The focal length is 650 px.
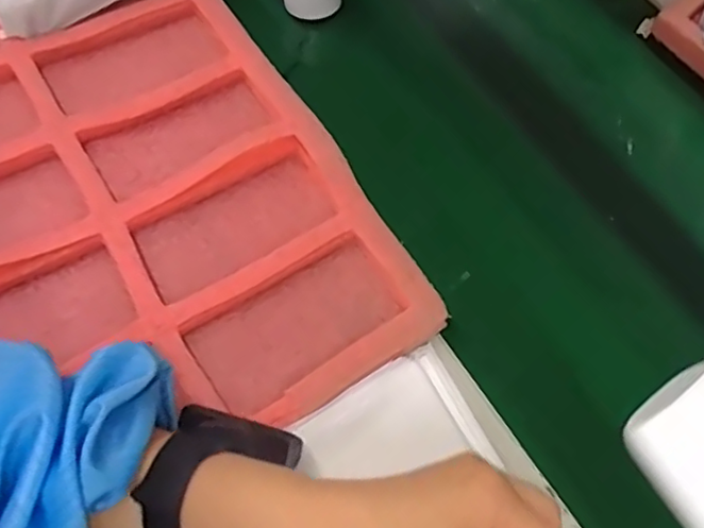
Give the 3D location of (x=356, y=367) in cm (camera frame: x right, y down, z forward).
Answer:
(0.4, 6.8, 44.3)

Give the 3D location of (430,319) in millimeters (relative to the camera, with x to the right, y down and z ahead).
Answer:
(55, 39, 458)

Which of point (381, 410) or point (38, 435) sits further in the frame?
point (381, 410)

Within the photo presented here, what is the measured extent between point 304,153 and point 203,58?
0.125 metres

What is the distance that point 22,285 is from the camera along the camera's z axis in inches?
18.63

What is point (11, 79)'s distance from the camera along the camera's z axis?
541mm

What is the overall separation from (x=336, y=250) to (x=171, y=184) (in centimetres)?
13.2

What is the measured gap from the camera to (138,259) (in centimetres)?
48.0

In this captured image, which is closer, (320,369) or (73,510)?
(73,510)

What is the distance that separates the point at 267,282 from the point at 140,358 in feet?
0.407

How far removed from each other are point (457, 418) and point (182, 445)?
17.4 centimetres

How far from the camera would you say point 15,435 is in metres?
0.334

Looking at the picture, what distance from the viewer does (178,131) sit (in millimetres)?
538

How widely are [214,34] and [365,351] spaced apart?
302 mm

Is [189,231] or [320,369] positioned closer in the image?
[320,369]

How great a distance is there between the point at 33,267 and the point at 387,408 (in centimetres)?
25.9

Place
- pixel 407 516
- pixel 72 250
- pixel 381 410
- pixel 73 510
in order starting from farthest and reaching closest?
pixel 72 250
pixel 381 410
pixel 73 510
pixel 407 516

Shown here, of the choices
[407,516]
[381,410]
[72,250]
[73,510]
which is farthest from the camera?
[72,250]

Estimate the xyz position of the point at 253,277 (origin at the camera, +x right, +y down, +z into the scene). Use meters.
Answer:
(-0.067, 0.009, 0.467)

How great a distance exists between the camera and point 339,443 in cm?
41.8

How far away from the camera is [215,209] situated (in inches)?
19.90

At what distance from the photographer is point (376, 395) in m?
0.434

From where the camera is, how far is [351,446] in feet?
1.363
